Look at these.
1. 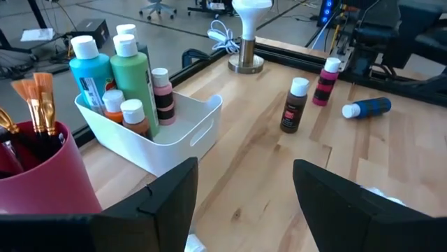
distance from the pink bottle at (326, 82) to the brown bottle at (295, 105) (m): 0.134
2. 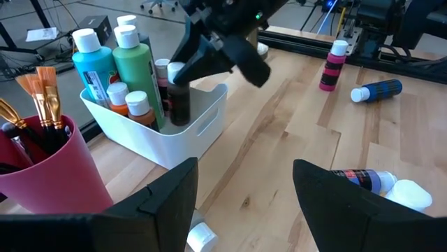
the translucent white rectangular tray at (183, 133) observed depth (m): 0.270
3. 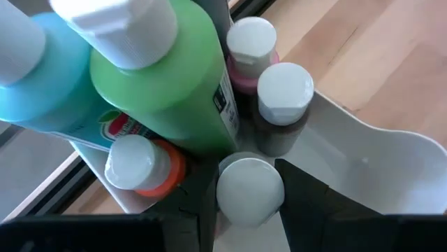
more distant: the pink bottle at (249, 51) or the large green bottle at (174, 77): pink bottle
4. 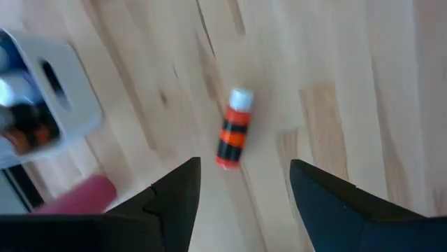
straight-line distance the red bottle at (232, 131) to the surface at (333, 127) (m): 0.131
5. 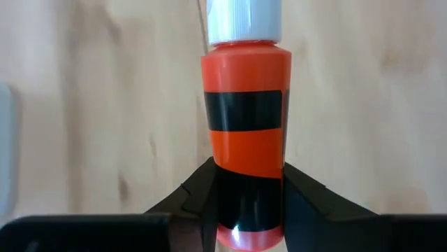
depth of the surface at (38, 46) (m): 0.209
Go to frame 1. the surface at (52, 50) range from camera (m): 2.594
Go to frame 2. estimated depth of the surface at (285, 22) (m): 3.226
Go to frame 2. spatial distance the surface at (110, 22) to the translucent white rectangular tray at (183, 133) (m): 3.765
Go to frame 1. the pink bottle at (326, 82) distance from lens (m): 0.461
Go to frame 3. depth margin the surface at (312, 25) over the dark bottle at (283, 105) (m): 0.128
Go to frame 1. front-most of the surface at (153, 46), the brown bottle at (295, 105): brown bottle at (295, 105)
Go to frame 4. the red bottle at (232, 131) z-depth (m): 0.276
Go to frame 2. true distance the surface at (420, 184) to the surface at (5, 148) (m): 0.482
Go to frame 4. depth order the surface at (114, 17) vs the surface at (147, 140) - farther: surface at (147, 140)
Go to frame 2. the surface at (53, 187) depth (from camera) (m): 0.192
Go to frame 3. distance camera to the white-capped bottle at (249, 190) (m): 0.087
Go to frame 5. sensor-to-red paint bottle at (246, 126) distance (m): 0.077
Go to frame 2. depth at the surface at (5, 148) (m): 0.204
